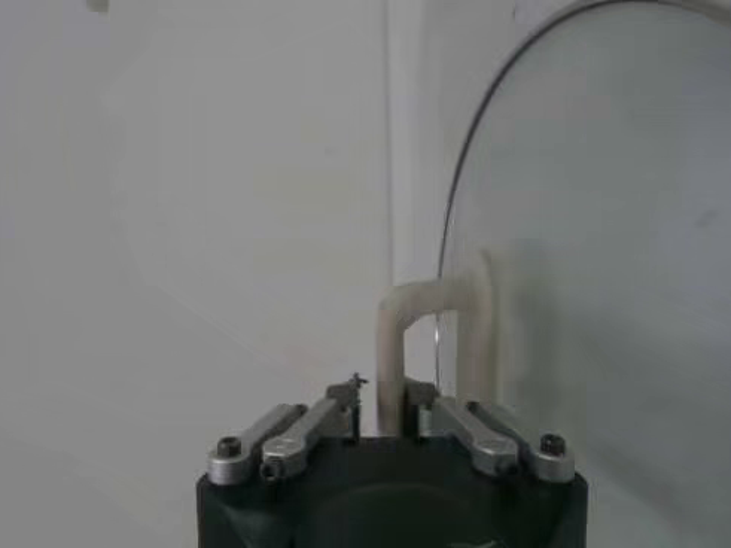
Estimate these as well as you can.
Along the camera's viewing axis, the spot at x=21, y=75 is 18 inches out.
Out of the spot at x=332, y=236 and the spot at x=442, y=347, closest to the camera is the spot at x=442, y=347.
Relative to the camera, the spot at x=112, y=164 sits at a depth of 19 inches.
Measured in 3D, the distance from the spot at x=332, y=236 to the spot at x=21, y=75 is 13 inches.
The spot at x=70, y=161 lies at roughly 19 inches from the camera.
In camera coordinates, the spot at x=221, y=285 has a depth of 20 inches.
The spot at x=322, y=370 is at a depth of 22 inches.
